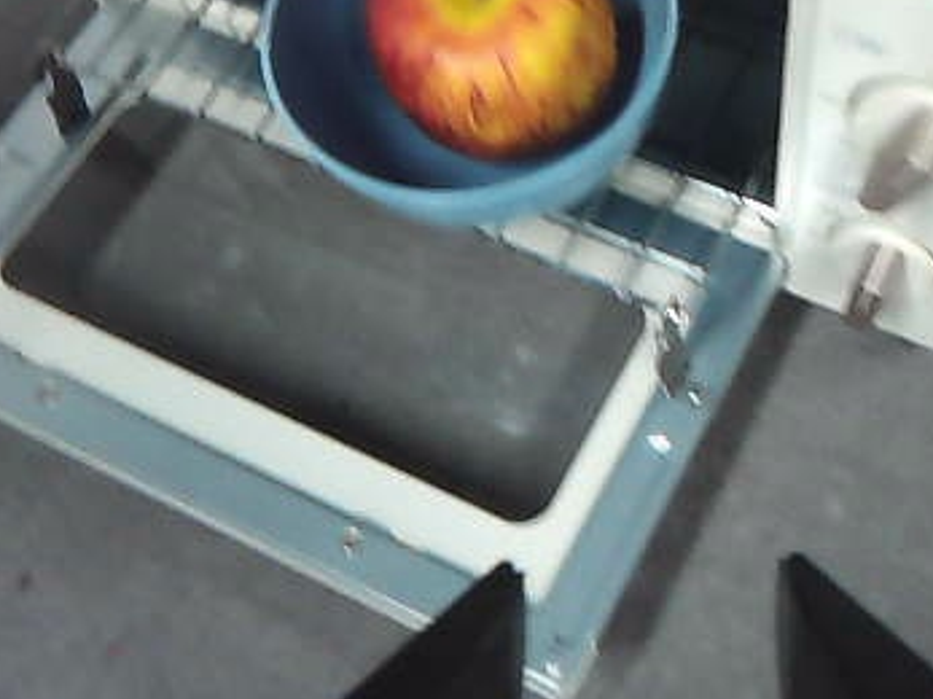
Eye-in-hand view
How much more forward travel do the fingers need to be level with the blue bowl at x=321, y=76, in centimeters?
25.2
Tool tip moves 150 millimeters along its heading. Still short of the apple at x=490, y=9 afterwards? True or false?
true
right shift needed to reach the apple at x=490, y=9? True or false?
false
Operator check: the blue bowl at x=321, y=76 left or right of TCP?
left
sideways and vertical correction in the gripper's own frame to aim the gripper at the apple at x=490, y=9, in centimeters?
left 4.3; up 2.8
